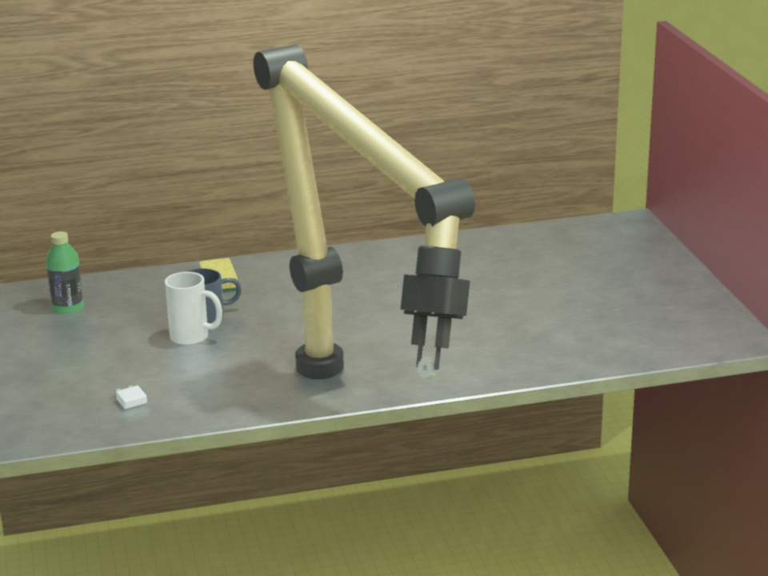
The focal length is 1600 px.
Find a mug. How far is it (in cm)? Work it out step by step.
Pixel: (189, 308)
Edges: (191, 272), (197, 342)
Apparent span = sqrt((197 - 191)^2 + (342 - 272)^2) = 70 px
Actual span: about 12.8 cm
Distance = focal length * actual span / apparent span = 1600 * 12.8 / 70 = 292.6 cm
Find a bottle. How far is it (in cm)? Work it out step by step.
Pixel: (64, 276)
Edges: (58, 232), (68, 313)
Apparent span = sqrt((68 - 58)^2 + (313 - 232)^2) = 82 px
Actual span: about 15.7 cm
Distance = focal length * actual span / apparent span = 1600 * 15.7 / 82 = 306.3 cm
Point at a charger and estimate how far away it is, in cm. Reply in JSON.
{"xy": [131, 397], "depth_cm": 269.2}
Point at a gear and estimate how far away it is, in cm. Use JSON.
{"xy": [426, 368], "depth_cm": 245.4}
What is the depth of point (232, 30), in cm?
327.7
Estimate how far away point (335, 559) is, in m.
3.561
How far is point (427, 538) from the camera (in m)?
3.626
